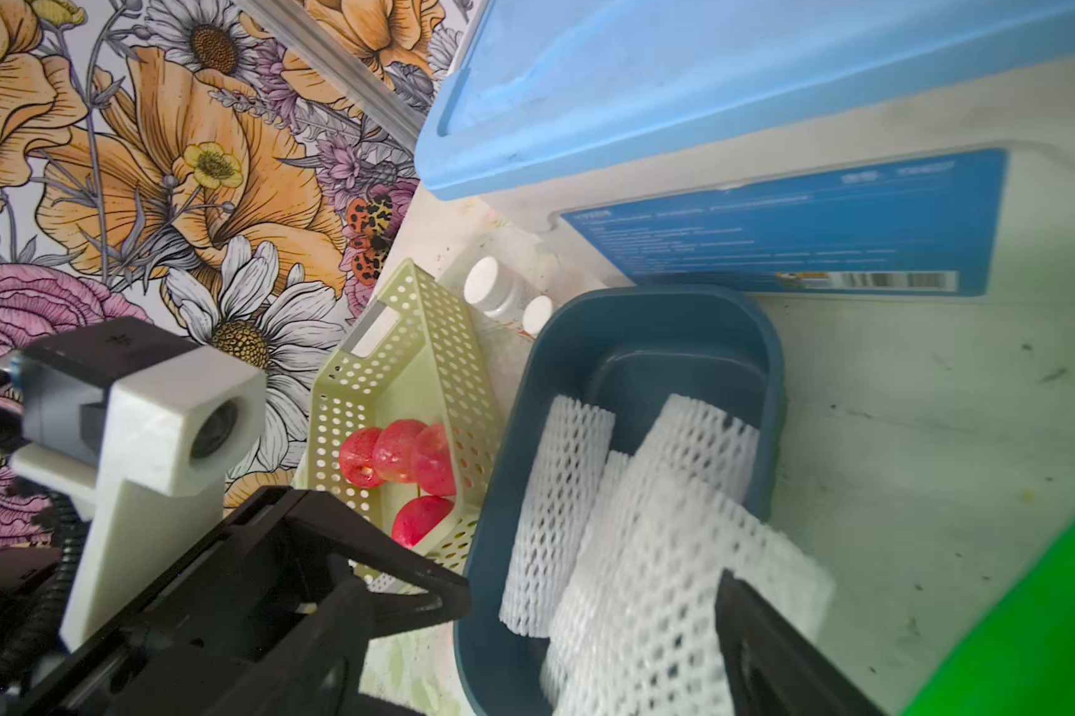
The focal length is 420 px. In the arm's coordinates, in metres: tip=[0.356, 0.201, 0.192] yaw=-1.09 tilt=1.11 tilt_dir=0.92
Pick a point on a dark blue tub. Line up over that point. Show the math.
Dark blue tub: pixel (669, 331)
Spot straight below the gripper: (699, 598)
Offset right in the picture ≈ -0.026 m
Offset up in the picture ≈ 0.151 m
Picture right, in the arm's axes = (cos(yaw), sin(yaw)) = (cos(-1.09), sin(-1.09)) = (0.462, -0.887)
Picture up, in the arm's axes = (-sin(yaw), cos(yaw)) = (0.887, 0.462)
Move = offset right · picture right + offset up · picture up = -0.026 · (0.462, -0.887) + 0.151 · (0.887, 0.462) = (0.122, 0.093) m
Goal = tip + move = (0.356, 0.201) + (0.122, 0.093) = (0.478, 0.294) m
Distance to move = √(0.122² + 0.093²) = 0.153 m
Lined up to begin with (within 0.02 m)? 0.153 ≥ 0.02, so no
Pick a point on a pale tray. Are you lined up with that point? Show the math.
Pale tray: pixel (403, 309)
Spot straight below the gripper: (699, 598)
Offset right in the picture ≈ -0.320 m
Offset up in the picture ≈ 0.269 m
Picture right, in the arm's axes = (cos(yaw), sin(yaw)) = (cos(-1.09), sin(-1.09)) = (0.462, -0.887)
Picture up, in the arm's axes = (-sin(yaw), cos(yaw)) = (0.887, 0.462)
Move = offset right · picture right + offset up · picture up = -0.320 · (0.462, -0.887) + 0.269 · (0.887, 0.462) = (0.091, 0.408) m
Goal = tip + move = (0.356, 0.201) + (0.091, 0.408) = (0.447, 0.609) m
Distance to move = √(0.091² + 0.408²) = 0.418 m
Lined up (within 0.02 m)? 0.418 ≥ 0.02, so no
